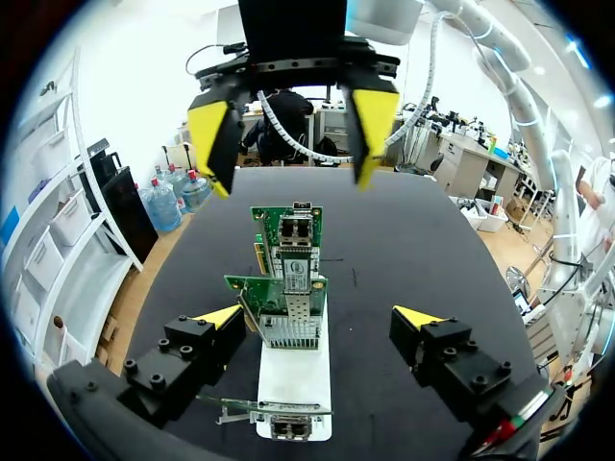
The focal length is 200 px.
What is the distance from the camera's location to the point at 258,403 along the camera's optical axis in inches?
5.82

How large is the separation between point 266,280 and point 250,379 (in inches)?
6.26

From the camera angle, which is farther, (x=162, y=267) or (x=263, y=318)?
(x=162, y=267)

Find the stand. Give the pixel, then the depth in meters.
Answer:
(294, 384), 0.174 meters

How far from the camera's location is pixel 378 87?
0.286 ft

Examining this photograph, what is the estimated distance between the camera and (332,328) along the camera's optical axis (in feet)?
0.784

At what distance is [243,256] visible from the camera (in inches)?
12.89

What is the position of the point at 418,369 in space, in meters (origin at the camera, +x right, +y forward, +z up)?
(0.043, 0.063, -0.057)

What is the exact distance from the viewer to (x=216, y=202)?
454 millimetres

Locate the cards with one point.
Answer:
(288, 235)

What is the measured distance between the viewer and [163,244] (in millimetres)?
1357

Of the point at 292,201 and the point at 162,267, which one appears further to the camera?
the point at 292,201

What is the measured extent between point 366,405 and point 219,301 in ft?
0.788

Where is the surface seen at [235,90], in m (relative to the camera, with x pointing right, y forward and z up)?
(-0.050, 0.094, 0.089)

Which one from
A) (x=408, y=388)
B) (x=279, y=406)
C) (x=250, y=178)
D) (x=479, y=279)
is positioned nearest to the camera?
(x=279, y=406)

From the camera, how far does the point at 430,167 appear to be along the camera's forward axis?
128.7 centimetres

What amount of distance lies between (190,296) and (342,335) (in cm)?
23.1

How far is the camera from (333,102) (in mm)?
2204

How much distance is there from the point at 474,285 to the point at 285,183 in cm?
49.8
